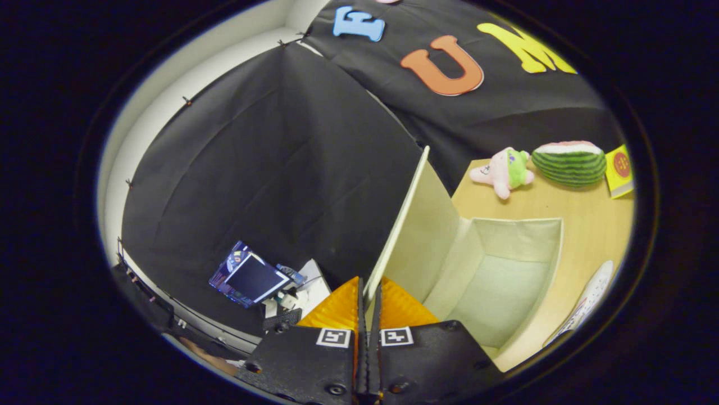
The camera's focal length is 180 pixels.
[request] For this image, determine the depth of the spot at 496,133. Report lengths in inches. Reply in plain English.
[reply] 22.3 inches from the camera.
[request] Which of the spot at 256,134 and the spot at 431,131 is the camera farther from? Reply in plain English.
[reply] The spot at 431,131, by depth.
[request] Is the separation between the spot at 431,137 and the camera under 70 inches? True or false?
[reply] true
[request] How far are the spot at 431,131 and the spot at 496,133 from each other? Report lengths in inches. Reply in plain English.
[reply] It comes to 13.6 inches.
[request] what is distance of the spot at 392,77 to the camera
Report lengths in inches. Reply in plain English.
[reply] 24.7 inches from the camera.
